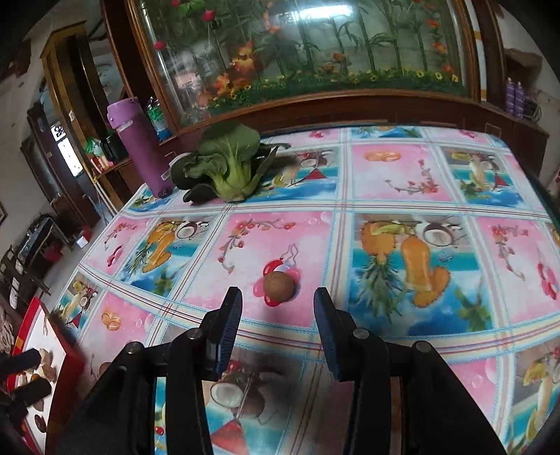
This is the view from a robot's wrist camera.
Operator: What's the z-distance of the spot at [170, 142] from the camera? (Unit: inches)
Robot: 46.0 in
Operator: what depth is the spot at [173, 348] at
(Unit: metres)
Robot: 0.066 m
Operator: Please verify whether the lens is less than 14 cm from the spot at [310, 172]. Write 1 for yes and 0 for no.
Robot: 0
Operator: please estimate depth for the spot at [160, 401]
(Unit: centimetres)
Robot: 11.3 cm
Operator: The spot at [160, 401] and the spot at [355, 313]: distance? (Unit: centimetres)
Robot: 16.7 cm
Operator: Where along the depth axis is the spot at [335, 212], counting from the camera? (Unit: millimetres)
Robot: 217 mm
